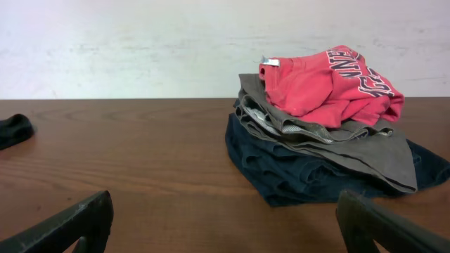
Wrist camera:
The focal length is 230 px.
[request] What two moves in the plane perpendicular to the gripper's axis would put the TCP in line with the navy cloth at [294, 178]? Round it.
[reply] 9 cm right, 12 cm down
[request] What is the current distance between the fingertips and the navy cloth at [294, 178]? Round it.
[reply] 23 cm
